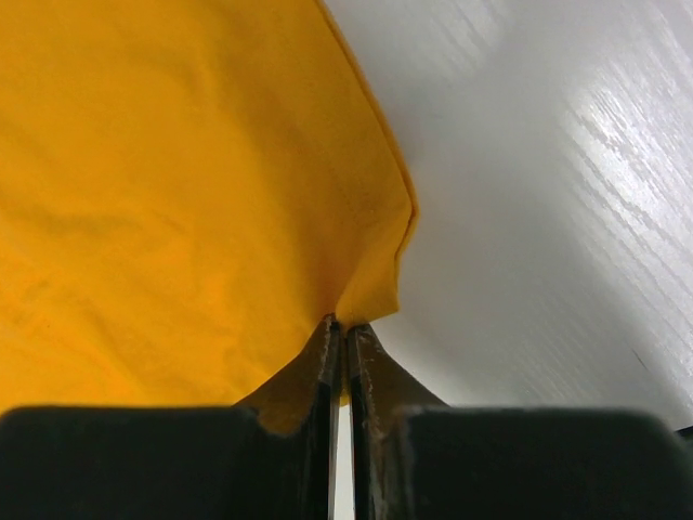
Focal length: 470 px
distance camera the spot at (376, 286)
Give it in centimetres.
roughly 17 cm
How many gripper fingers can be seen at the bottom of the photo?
There are two gripper fingers.
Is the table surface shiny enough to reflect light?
Yes, it reflects light.
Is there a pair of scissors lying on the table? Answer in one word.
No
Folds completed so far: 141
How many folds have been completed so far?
So far, 141 folds have been completed.
